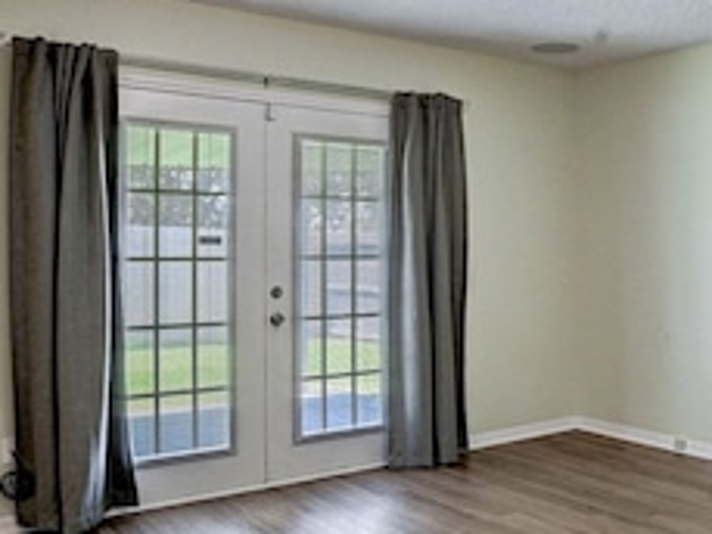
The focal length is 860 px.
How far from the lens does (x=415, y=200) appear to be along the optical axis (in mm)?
5241

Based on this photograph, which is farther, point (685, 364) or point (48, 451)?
point (685, 364)

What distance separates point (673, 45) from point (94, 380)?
3812 millimetres

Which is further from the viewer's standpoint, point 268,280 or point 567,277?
point 567,277

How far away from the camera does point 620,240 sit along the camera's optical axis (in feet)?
18.9

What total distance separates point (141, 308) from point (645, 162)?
326 cm

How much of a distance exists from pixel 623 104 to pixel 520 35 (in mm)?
1082

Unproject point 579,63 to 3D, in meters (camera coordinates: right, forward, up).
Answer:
(1.59, 5.78, 1.42)

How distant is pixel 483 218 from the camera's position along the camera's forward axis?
569 centimetres

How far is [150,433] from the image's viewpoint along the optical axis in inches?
185

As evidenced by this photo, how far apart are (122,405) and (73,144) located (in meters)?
1.26

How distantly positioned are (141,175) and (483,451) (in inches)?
106

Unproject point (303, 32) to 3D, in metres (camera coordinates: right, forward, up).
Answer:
(-0.24, 5.06, 1.34)

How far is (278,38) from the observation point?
4985 millimetres

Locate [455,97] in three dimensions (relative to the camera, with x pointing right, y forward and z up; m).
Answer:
(0.68, 5.50, 1.09)

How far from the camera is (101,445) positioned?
439 centimetres

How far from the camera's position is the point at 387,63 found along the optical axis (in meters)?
5.32

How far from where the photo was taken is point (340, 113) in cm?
518

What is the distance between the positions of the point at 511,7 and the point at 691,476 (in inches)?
112

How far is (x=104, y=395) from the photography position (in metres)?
4.40
